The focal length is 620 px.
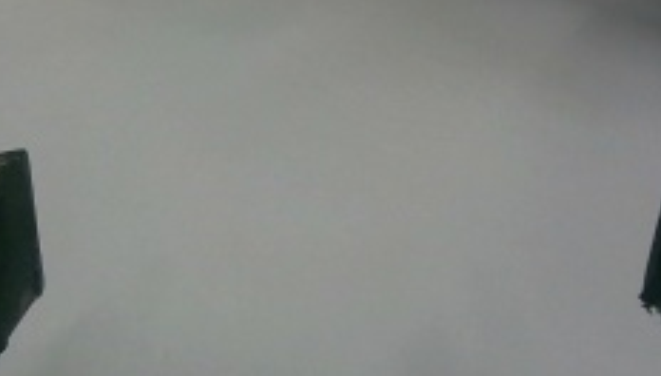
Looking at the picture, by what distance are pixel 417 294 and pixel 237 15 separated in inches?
7.34

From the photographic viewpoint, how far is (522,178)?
0.810ft

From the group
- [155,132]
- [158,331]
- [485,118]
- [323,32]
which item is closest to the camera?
[158,331]

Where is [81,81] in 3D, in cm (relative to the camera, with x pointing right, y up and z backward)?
(-10.9, 4.7, -26.1)

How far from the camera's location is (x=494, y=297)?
203 millimetres

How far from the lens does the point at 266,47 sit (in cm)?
29.7

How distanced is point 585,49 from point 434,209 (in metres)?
0.156

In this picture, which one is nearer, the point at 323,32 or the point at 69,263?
the point at 69,263

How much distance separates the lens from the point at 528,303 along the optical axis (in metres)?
0.203

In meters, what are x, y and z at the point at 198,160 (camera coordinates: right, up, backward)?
(-0.051, 0.010, -0.233)

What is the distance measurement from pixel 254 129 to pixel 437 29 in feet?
0.423

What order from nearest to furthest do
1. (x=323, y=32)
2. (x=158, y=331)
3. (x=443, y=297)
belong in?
(x=158, y=331) < (x=443, y=297) < (x=323, y=32)

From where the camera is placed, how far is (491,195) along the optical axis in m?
0.238

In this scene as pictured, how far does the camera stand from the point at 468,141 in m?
0.260

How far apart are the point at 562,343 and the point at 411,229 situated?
0.193ft

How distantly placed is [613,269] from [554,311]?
0.105ft

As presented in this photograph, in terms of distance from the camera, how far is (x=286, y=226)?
214 mm

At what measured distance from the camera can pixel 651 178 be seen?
0.255 metres

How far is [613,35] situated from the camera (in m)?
0.340

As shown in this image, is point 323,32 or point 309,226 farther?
point 323,32

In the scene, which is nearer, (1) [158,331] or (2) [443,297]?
(1) [158,331]

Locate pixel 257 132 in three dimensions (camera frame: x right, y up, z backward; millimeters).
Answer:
(-30, 23, -250)

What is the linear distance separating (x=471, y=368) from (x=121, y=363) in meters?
0.099
